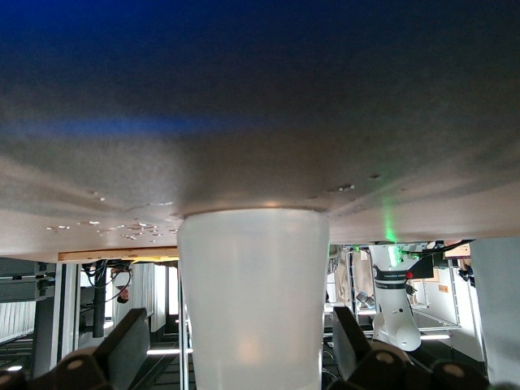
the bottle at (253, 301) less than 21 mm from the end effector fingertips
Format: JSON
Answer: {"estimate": false}
